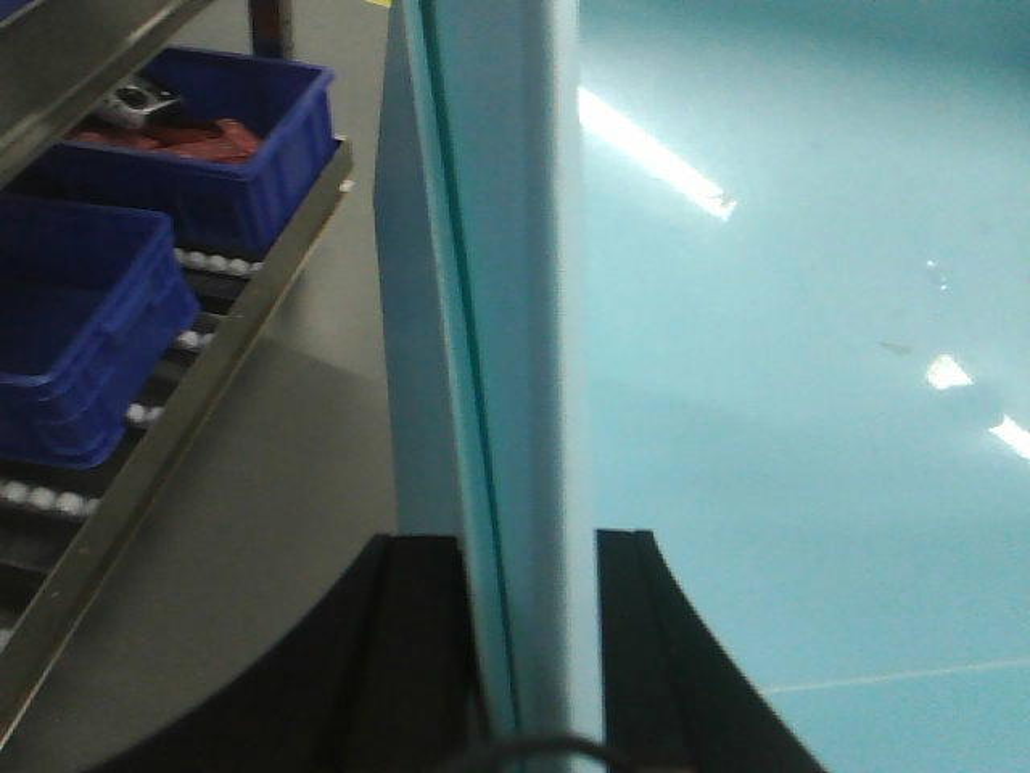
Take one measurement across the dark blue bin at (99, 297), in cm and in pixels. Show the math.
True size ≈ 33.1 cm
Edge pixels: (99, 208), (99, 462)
Apparent size = 462 − 208 = 254 px
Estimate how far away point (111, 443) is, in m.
1.025
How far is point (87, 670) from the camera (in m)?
0.971
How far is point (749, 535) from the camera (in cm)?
21.0
